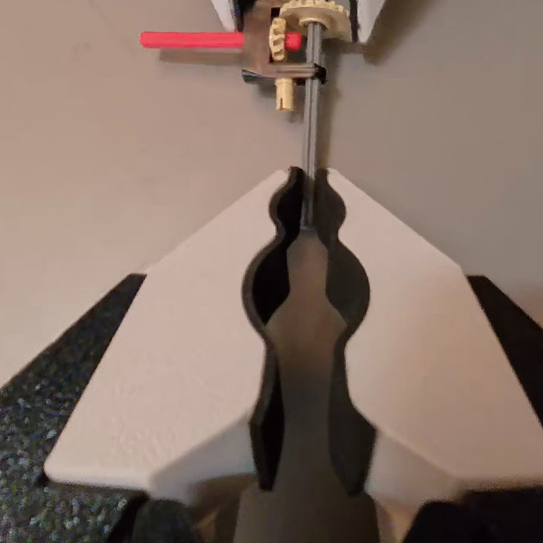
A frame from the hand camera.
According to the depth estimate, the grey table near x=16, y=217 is 0.157 m from the camera.
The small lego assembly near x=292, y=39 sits 0.142 m from the camera.
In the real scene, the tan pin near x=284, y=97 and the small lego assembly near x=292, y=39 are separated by 0.016 m, point to point.
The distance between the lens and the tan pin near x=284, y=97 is 0.146 m.
